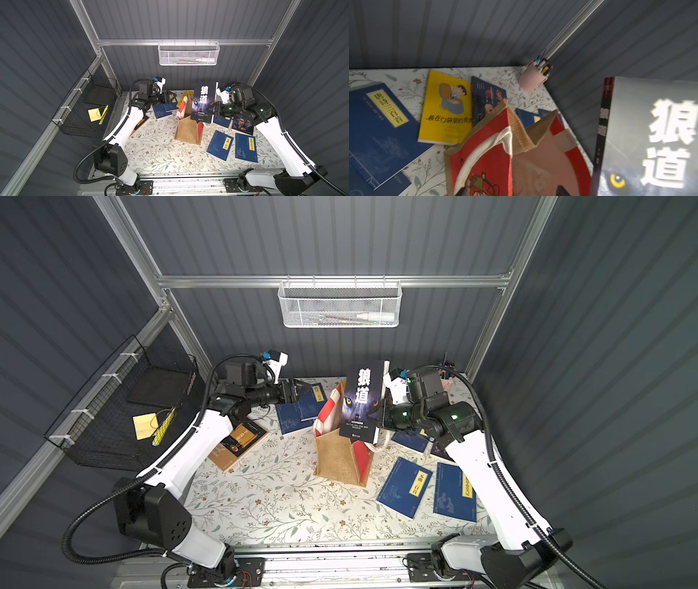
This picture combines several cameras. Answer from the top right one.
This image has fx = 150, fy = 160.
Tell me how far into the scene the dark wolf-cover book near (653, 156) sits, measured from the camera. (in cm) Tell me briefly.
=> Close to 14.2 centimetres.
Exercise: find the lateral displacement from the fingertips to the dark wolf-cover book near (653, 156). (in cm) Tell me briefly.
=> Approximately 14.1 centimetres right.
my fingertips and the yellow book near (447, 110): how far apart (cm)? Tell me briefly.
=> I'd put it at 35.8 centimetres.
